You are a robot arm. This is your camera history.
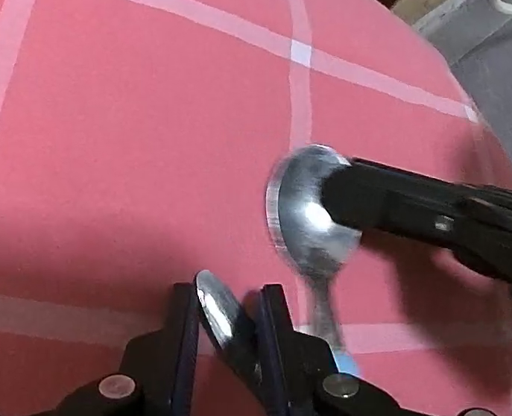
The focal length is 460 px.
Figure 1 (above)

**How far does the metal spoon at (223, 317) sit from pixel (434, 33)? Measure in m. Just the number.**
0.73

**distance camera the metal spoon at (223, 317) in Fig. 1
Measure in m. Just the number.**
0.12

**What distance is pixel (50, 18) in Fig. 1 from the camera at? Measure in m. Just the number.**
0.12

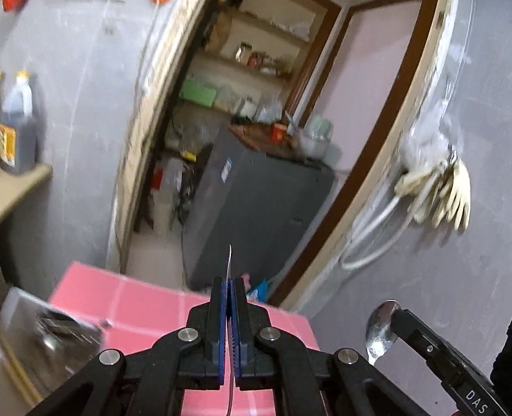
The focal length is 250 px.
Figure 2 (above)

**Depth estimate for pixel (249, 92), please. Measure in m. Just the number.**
1.80

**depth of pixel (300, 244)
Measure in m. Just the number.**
1.32

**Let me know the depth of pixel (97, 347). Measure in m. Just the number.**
0.15

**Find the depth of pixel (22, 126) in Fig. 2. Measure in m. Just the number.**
0.36

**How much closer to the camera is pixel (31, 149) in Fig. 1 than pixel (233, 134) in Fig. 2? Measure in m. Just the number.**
1.05

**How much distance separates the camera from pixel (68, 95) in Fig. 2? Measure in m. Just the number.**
0.44

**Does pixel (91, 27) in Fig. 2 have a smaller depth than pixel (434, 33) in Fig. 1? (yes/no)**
yes

